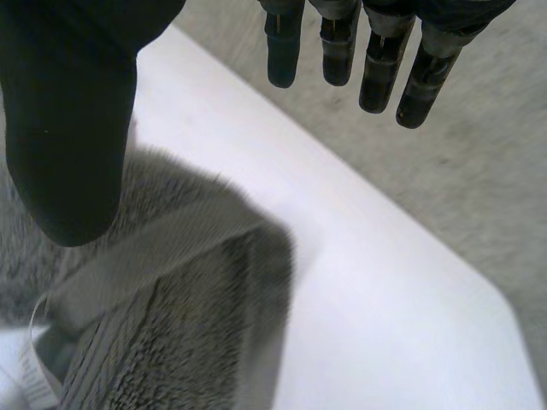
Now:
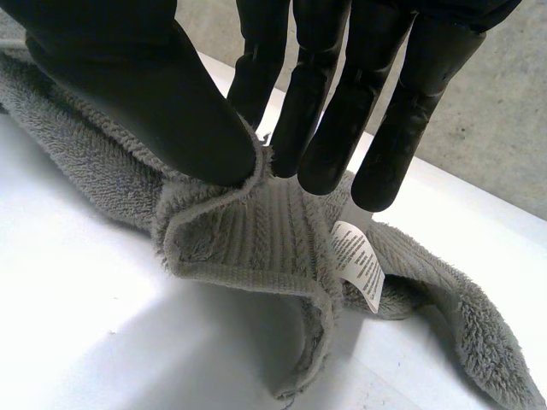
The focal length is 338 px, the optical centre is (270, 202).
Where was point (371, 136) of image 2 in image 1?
[253, 90]
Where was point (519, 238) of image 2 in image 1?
[354, 217]
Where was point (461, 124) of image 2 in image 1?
[336, 94]
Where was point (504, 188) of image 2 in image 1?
[364, 165]
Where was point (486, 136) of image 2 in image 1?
[357, 111]
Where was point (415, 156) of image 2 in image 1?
[292, 120]
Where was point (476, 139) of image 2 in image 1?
[348, 113]
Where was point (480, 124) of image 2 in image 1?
[353, 98]
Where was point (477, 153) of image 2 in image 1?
[346, 127]
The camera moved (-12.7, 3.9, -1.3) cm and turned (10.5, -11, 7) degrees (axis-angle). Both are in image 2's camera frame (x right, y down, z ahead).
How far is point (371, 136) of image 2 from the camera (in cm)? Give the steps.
Same point in image 1: (253, 90)
Lens distortion: small
Without the rotation = (253, 90) rotated by (-10.5, 11, -7) degrees = (308, 154)
Parallax in x = 308 - 371 = -63 px
Pixels from centre = 308 - 270 = 38 px
Depth = (focal length * move right - pixels from centre * move ahead) / parallax = (338 * (-12.7) - 38 * (-1.3)) / (-63) = (-4292.6 - (-49.4)) / (-63) = -4243.2 / (-63) = 67.4 cm
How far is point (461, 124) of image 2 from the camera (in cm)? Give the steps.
Same point in image 1: (336, 94)
Lens distortion: small
Without the rotation = (336, 94) rotated by (-10.5, 11, -7) degrees = (392, 144)
Parallax in x = 392 - 461 = -69 px
Pixels from centre = 392 - 270 = 122 px
Depth = (focal length * move right - pixels from centre * move ahead) / parallax = (338 * (-12.7) - 122 * (-1.3)) / (-69) = (-4292.6 - (-158.6)) / (-69) = -4134 / (-69) = 59.9 cm
